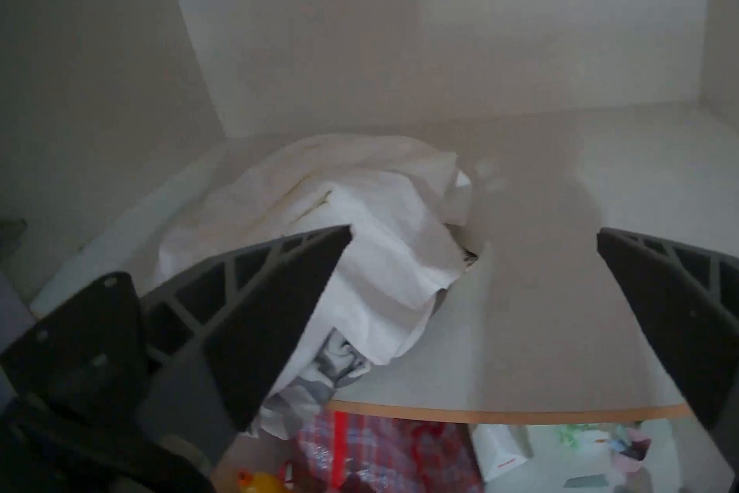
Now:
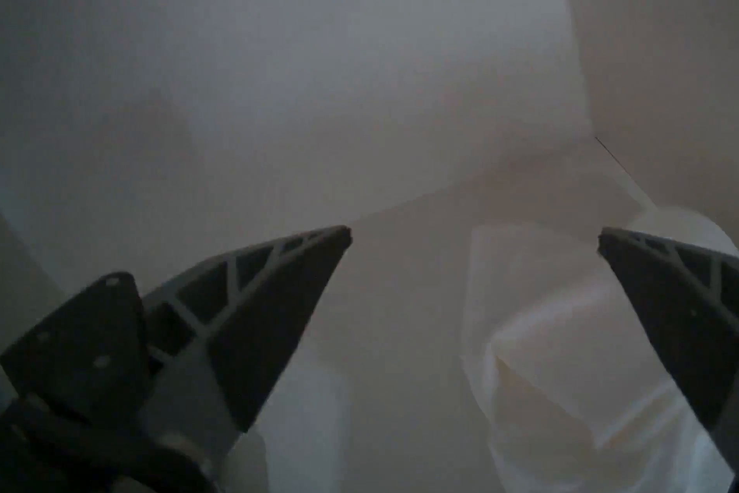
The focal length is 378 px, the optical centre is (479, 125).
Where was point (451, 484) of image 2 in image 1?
[602, 226]
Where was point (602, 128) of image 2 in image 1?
[710, 86]
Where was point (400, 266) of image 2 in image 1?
[549, 135]
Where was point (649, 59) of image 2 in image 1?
out of view
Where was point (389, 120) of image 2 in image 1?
[563, 40]
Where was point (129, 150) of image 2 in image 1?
[367, 9]
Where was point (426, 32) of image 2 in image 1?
out of view
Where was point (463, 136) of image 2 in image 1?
[609, 67]
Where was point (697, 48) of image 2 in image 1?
out of view
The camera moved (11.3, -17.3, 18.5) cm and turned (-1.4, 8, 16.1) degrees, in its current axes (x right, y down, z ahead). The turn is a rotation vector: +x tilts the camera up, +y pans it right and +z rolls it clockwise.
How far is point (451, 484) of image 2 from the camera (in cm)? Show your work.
In image 1: (602, 226)
Lens distortion: too large to triangulate
Estimated depth ~ 21.1 cm
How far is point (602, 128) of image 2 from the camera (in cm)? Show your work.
In image 1: (710, 86)
Lens distortion: too large to triangulate
Estimated depth ~ 44.9 cm
